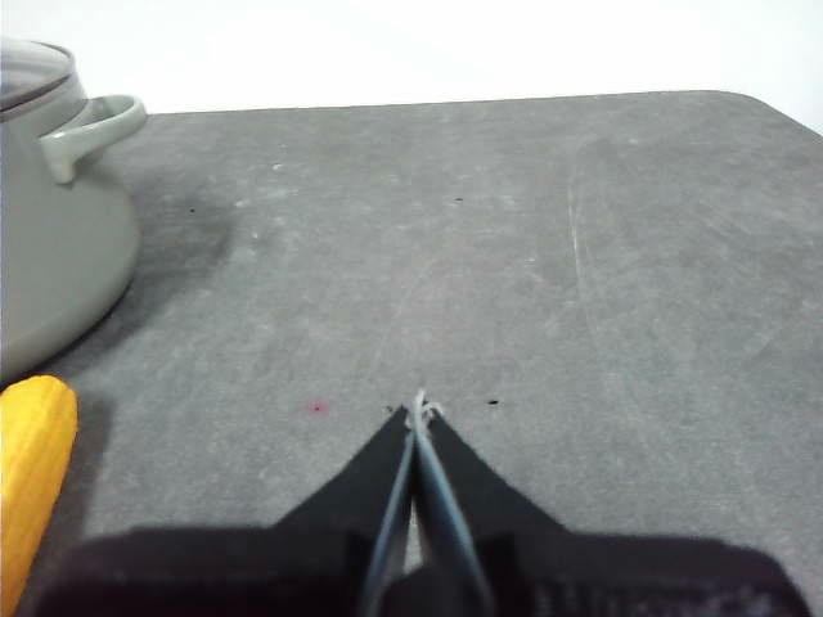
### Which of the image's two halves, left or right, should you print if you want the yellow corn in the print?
left

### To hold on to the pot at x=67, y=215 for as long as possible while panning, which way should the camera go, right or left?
left

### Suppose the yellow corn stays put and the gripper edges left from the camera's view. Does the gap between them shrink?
yes

